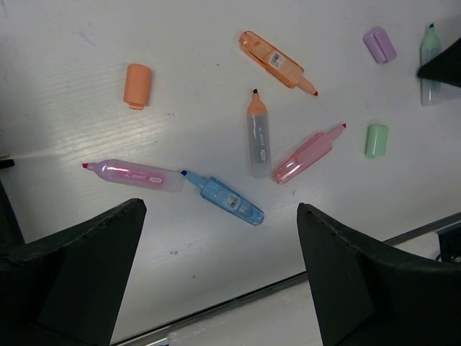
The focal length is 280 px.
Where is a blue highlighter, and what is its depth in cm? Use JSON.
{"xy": [225, 198], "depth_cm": 32.7}
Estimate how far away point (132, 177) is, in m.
0.30
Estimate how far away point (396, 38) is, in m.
0.37
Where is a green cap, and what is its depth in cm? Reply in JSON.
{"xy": [376, 140], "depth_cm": 36.4}
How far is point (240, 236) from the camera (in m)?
0.35
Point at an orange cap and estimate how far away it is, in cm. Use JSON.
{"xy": [137, 85], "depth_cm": 28.9}
